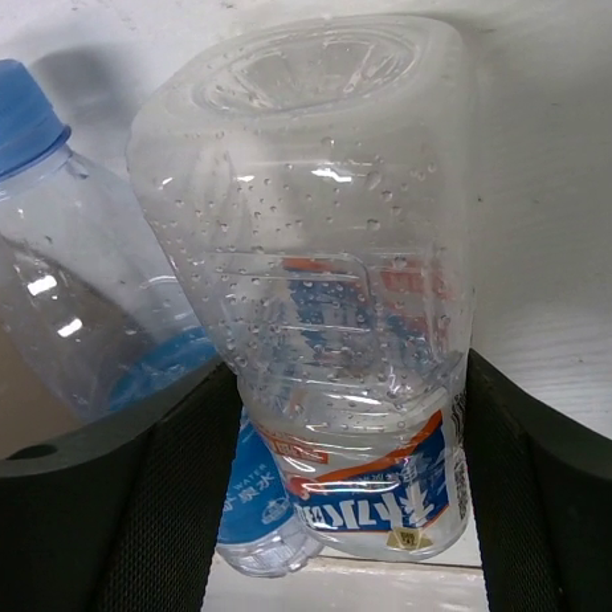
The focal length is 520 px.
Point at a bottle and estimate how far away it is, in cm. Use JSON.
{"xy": [300, 158], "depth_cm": 9.3}
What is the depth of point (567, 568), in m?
0.065
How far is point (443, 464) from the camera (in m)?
0.131
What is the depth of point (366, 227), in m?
0.097
